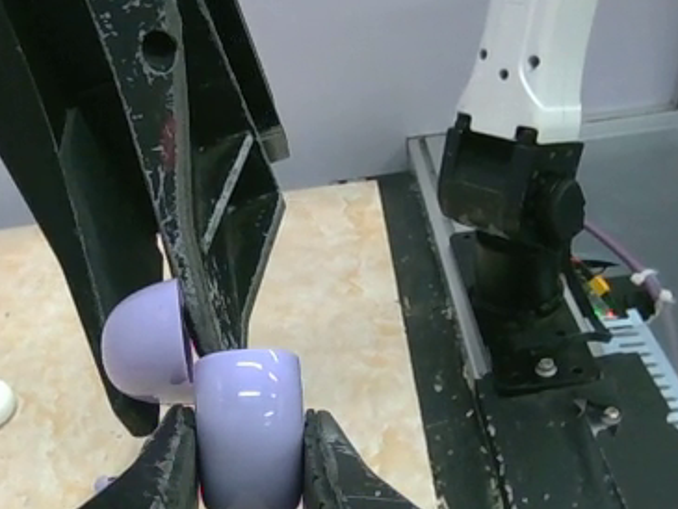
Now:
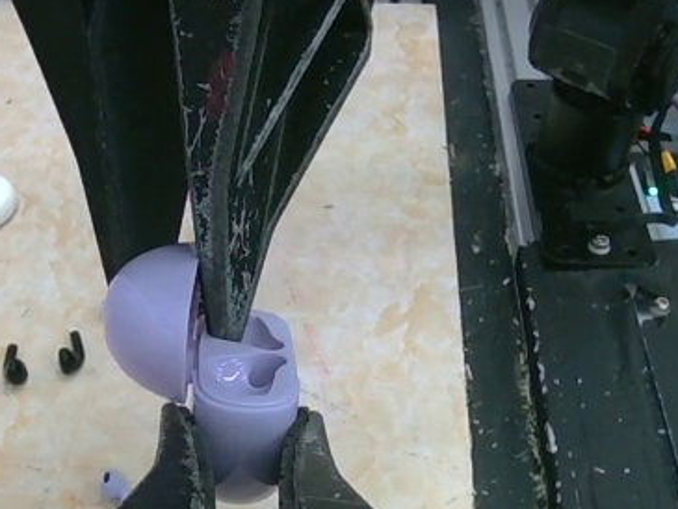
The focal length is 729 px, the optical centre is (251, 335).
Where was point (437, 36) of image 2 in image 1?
[380, 205]
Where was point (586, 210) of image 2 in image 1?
[528, 339]
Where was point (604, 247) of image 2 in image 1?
[550, 370]
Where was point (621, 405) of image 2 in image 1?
out of view
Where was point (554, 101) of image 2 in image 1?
[479, 247]
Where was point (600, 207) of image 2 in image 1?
[541, 333]
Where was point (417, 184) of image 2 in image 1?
[375, 337]
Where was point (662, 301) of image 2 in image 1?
[611, 411]
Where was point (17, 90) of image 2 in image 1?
[14, 303]
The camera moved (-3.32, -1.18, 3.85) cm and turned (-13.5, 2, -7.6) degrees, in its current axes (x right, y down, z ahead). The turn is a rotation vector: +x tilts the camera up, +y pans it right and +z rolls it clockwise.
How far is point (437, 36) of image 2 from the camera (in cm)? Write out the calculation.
Match in image 1: (380, 205)
Lens distortion: small
With the camera's turn undone = (380, 205) rotated by (13.5, -2, 7.6) degrees = (391, 37)
Disparity in x = 391 - 437 = -46 px
Pixels from centre = 391 - 251 = 140 px
Depth = (focal length × move right - pixels from centre × move ahead) / disparity = (729 × (-3.32) - 140 × 3.85) / (-46) = (-2420.28 - 539) / (-46) = -2959.28 / (-46) = 64.3 cm
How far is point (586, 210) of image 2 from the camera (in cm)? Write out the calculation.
Match in image 1: (528, 339)
Lens distortion: small
With the camera's turn undone = (528, 339) rotated by (13.5, -2, 7.6) degrees = (513, 202)
Disparity in x = 513 - 586 = -73 px
Pixels from centre = 513 - 251 = 262 px
Depth = (focal length × move right - pixels from centre × move ahead) / disparity = (729 × (-3.32) - 262 × 3.85) / (-73) = (-2420.28 - 1008.7) / (-73) = -3428.98 / (-73) = 47.0 cm
